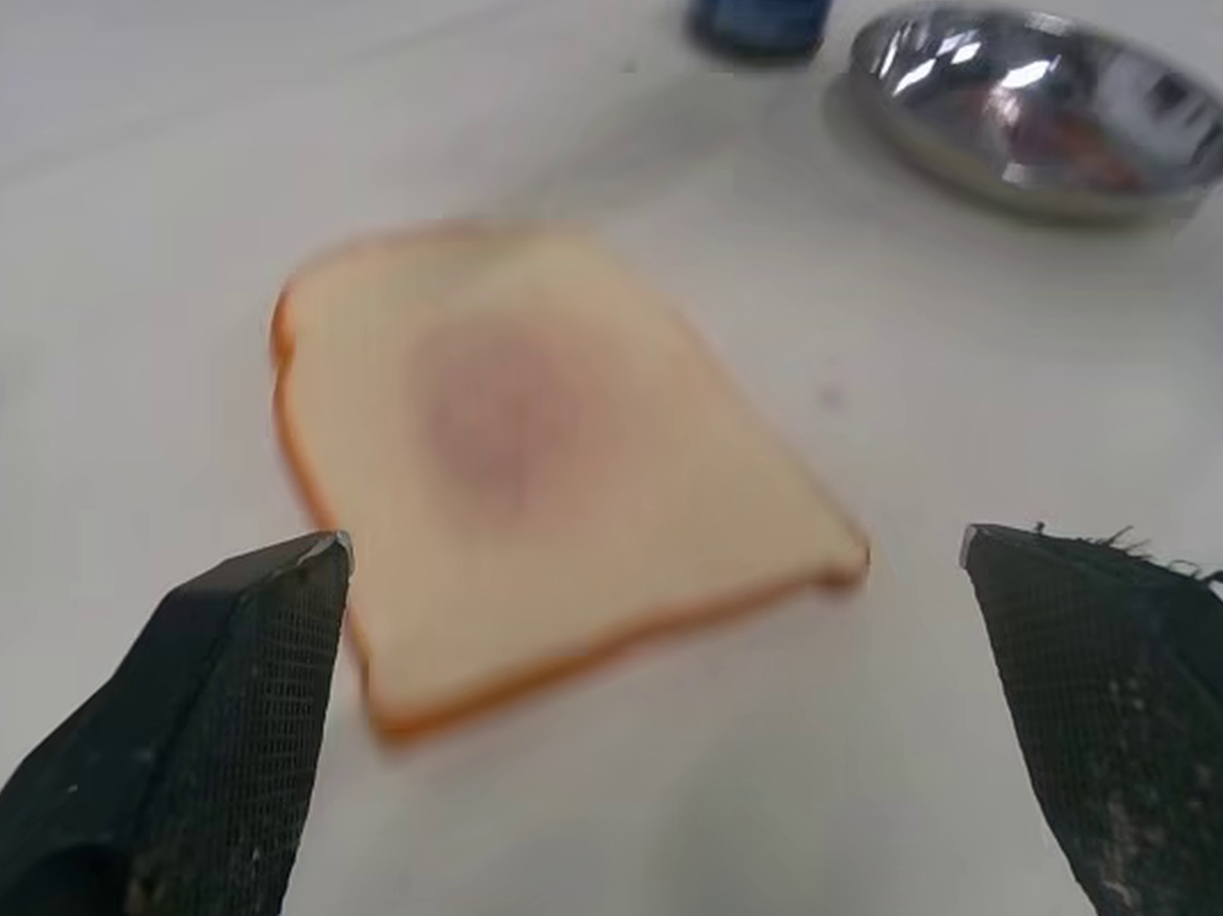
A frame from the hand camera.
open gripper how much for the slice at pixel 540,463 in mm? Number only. 108
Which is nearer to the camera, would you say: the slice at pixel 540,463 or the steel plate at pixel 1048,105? slice
